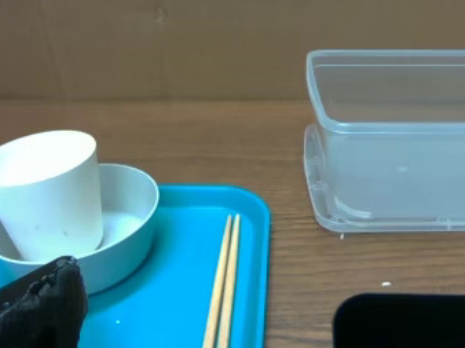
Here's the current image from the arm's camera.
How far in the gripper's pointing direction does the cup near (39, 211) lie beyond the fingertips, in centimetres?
16.8 centimetres
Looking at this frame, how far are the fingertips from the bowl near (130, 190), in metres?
0.319 metres
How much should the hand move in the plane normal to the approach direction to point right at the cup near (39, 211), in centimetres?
left: 17.1 centimetres / down: 10.7 centimetres
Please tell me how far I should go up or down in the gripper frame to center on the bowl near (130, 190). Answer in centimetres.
down: 14.2 centimetres
